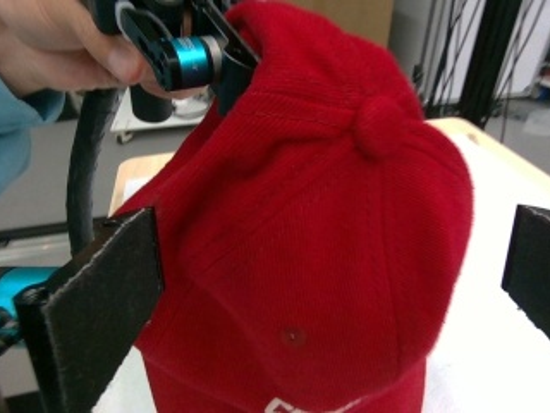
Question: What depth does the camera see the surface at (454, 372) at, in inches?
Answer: 10.7 in.

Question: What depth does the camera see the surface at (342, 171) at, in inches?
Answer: 4.1 in.

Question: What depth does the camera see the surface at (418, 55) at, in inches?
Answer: 76.6 in.

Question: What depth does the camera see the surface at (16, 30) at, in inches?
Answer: 7.3 in.

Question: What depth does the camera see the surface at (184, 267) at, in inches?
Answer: 4.7 in.

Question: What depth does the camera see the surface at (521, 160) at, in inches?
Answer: 21.7 in.

